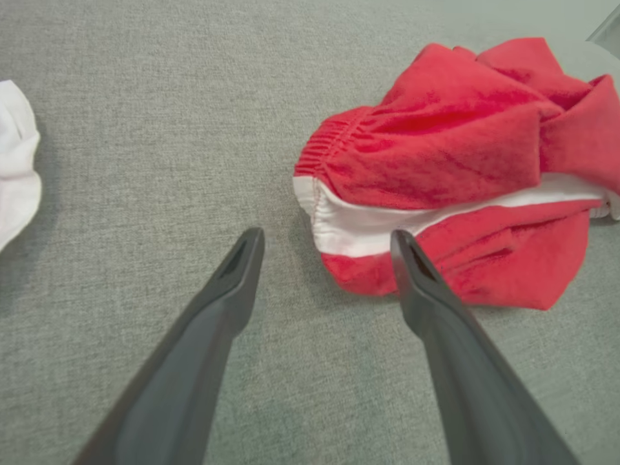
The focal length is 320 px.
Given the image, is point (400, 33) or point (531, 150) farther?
point (400, 33)

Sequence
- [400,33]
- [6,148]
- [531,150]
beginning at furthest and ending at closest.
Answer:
[400,33] → [6,148] → [531,150]

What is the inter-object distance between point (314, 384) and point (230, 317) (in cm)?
7.3

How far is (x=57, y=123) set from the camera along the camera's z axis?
15.3cm

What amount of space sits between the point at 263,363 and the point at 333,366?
3.1 cm

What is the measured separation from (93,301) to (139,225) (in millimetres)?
36

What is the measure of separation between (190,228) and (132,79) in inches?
4.05

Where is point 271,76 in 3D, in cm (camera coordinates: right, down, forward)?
(-2.6, -10.4, 20.8)

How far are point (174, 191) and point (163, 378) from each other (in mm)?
109

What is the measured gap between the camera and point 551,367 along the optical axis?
0.560 ft

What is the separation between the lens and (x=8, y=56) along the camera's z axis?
0.165 metres

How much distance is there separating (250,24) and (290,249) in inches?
7.30

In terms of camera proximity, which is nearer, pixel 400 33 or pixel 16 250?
pixel 16 250

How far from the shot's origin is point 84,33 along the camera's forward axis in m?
0.187

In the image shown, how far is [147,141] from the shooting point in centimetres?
16.1

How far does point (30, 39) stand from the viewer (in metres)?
0.175

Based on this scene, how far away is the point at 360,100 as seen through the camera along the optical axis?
0.719 feet

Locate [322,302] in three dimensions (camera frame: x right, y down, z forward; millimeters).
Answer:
(6, 33, 149)

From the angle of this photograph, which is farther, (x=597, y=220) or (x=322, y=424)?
(x=597, y=220)

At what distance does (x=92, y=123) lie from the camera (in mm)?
158

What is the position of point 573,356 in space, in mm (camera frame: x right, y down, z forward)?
(154, 72, 178)

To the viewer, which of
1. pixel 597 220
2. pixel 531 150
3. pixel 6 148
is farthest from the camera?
pixel 597 220

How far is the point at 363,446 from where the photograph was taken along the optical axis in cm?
13.2
